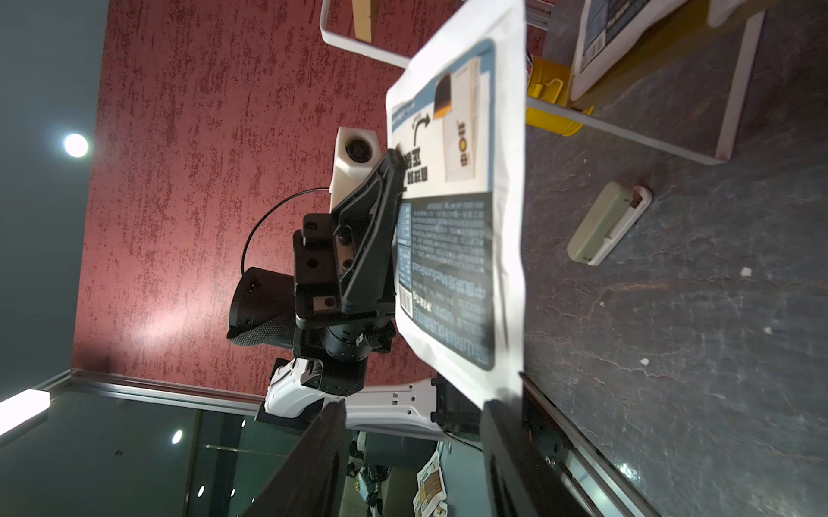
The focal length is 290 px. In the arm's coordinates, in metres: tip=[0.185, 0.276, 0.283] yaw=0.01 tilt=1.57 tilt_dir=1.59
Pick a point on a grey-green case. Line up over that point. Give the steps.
Grey-green case: pixel (604, 224)
Spot straight below the gripper: right of the image
Offset right in the image ≈ 0.018 m (as if seen from straight overhead; perspective puts the point's pixel left of the landing spot)
Offset up in the image ≈ 0.260 m
Image right, in the arm's axes = (cos(yaw), sin(yaw)) = (cos(0.01), sin(0.01)) = (1.000, 0.010)
Image up, in the arm's axes = (-sin(yaw), cos(yaw)) = (-0.010, 1.000)
Move = offset right × image right + offset up × image up = 0.018 × (1.000, 0.010) + 0.260 × (-0.010, 1.000) = (0.015, 0.260) m
Goal = tip + move = (0.185, 0.276) + (0.015, 0.260) = (0.200, 0.536) m
Distance to move = √(0.015² + 0.260²) = 0.260 m
Lined up before moving (within 0.02 m)? 0.260 ≥ 0.02, so no
